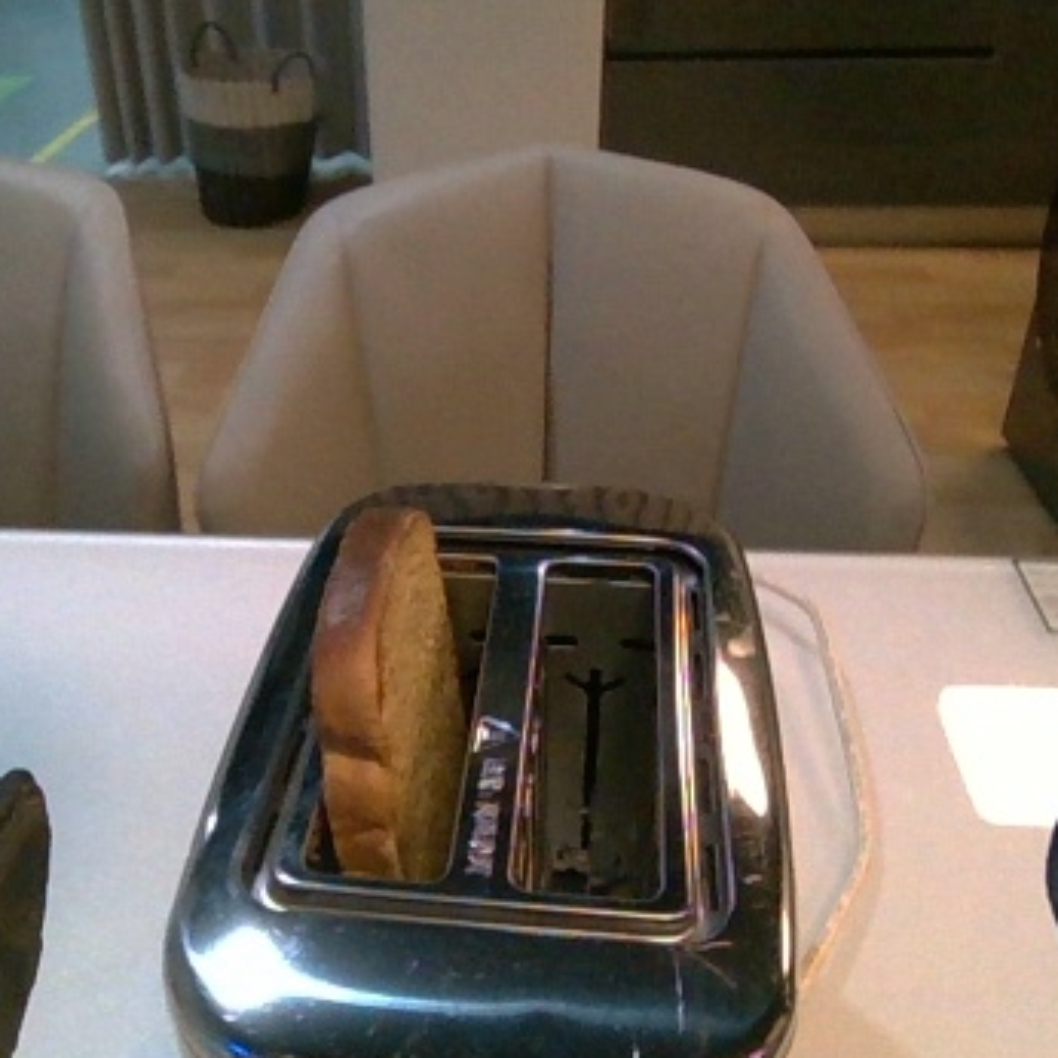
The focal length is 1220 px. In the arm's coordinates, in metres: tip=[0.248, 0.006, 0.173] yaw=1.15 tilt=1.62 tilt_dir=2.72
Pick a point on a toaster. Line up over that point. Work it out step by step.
Toaster: pixel (496, 876)
Going straight down, the gripper lands: below the picture
Offset right in the picture ≈ -0.001 m
Offset up in the picture ≈ 0.157 m
Picture right, in the arm's axes = (cos(yaw), sin(yaw)) = (cos(1.15), sin(1.15)) = (0.408, 0.913)
Picture up, in the arm's axes = (-sin(yaw), cos(yaw)) = (-0.913, 0.408)
Move = offset right × picture right + offset up × picture up = -0.001 × (0.408, 0.913) + 0.157 × (-0.913, 0.408) = (-0.144, 0.063) m
New position = tip + move = (0.248, 0.006) + (-0.144, 0.063) = (0.104, 0.069) m
Length of the move = √((-0.144)² + 0.063²) = 0.157 m
Lined up already (within 0.02 m)? 0.157 ≥ 0.02, so no
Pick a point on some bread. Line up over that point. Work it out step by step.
Bread: pixel (383, 689)
Going straight down, the gripper lands: below the picture
Offset right in the picture ≈ -0.030 m
Offset up in the picture ≈ 0.198 m
Picture right, in the arm's axes = (cos(yaw), sin(yaw)) = (cos(1.15), sin(1.15)) = (0.408, 0.913)
Picture up, in the arm's axes = (-sin(yaw), cos(yaw)) = (-0.913, 0.408)
Move = offset right × picture right + offset up × picture up = -0.030 × (0.408, 0.913) + 0.198 × (-0.913, 0.408) = (-0.193, 0.053) m
New position = tip + move = (0.248, 0.006) + (-0.193, 0.053) = (0.055, 0.059) m
Length of the move = √((-0.193)² + 0.053²) = 0.200 m
Lined up already (within 0.02 m)? 0.200 ≥ 0.02, so no
